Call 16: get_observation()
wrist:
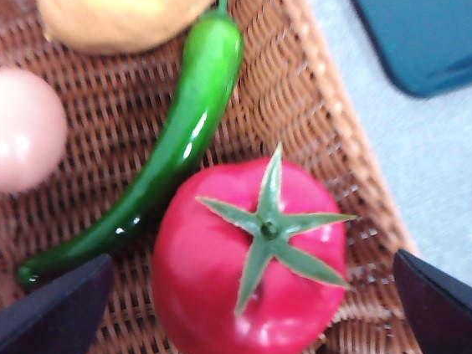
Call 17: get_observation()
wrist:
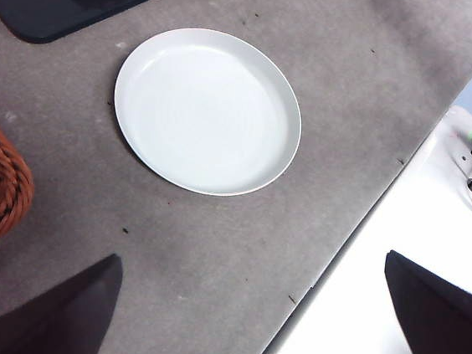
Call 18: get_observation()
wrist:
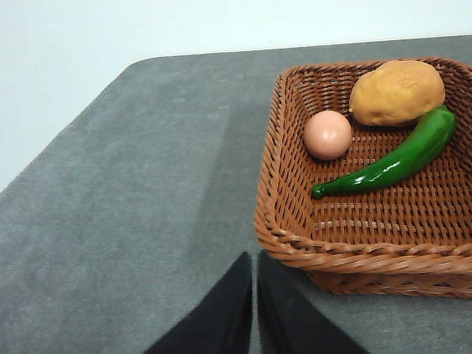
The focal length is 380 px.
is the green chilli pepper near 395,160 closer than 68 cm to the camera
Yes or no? Yes.
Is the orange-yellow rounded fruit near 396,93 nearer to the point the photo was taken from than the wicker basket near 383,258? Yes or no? No.
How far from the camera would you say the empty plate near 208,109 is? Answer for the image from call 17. 39.0 cm.
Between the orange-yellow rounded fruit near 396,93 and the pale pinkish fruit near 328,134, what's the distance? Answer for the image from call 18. 8.0 cm.
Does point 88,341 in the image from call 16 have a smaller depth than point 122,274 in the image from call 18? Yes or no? Yes.
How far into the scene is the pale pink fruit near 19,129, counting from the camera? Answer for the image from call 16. 17.0 cm.
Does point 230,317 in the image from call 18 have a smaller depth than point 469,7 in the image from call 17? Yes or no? Yes.
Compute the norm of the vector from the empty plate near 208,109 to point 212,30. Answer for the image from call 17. 9.2 cm.
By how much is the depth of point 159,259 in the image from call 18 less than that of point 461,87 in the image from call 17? 24.8 cm.
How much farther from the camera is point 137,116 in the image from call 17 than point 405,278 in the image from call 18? 14.9 cm.
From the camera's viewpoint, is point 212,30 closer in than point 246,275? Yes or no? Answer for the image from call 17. No.
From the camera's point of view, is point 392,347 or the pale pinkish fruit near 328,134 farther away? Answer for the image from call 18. The pale pinkish fruit near 328,134.
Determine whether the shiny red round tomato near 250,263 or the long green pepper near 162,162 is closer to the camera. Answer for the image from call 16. The shiny red round tomato.
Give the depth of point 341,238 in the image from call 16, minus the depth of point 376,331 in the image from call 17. -21.3 cm.
